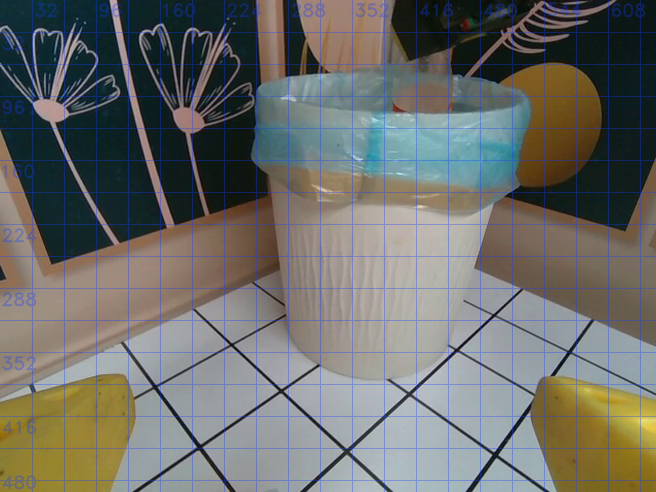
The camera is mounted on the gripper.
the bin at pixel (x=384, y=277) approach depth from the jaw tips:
10 inches
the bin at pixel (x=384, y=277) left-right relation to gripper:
right
